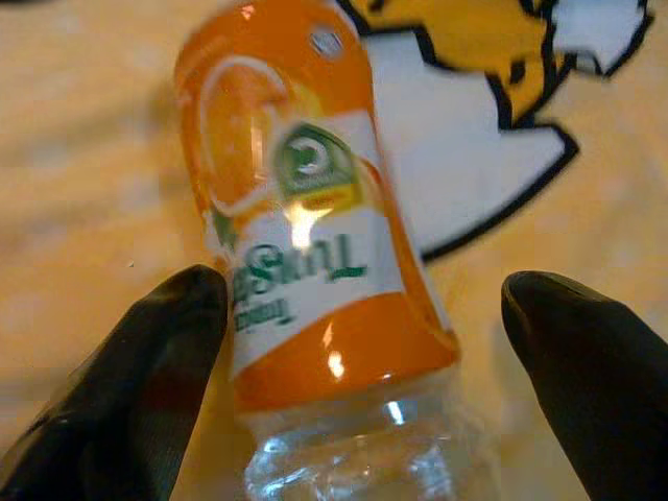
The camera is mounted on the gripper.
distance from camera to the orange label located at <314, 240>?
9.2 cm
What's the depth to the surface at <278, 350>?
8.7 cm
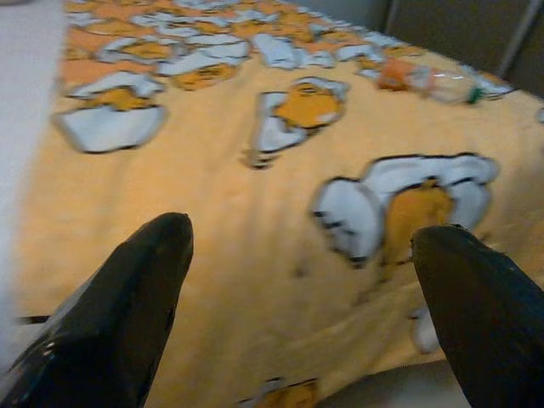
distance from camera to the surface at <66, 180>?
35.7 cm
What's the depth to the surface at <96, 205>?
34.1 cm
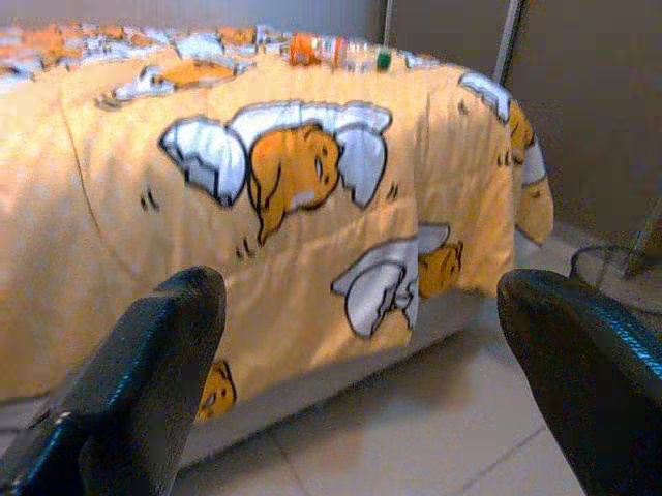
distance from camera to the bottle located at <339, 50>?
73.0 cm
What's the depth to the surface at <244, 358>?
61.2 cm
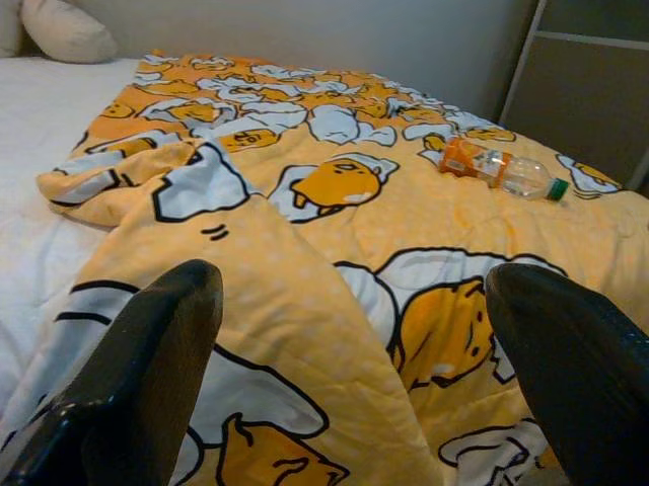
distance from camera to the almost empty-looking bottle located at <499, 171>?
60.7 cm
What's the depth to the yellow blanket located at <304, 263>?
37.6 cm
